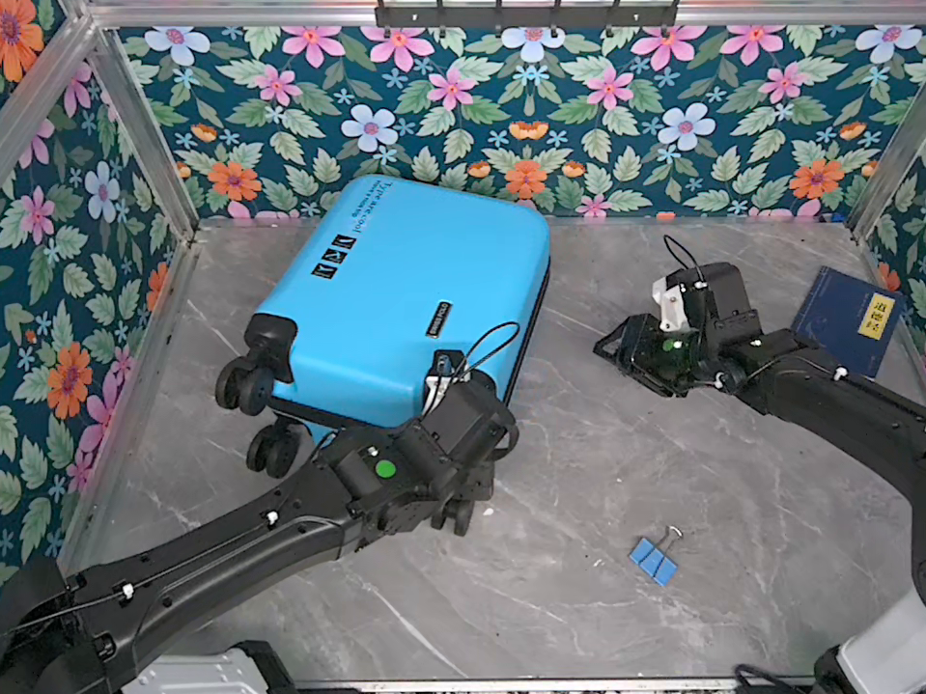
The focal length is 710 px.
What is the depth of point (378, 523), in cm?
53.7
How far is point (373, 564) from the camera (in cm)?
86.3
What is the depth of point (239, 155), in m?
1.15
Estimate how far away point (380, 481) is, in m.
0.54
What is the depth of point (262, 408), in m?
0.82
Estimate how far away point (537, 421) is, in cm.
98.8
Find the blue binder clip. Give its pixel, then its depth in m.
(656, 560), 0.847 m
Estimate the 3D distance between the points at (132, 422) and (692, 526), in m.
0.78
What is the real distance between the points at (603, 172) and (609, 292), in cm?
20.8
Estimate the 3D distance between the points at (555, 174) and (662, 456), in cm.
49.3
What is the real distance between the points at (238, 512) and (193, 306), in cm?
69.5
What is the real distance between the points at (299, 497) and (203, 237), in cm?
84.6
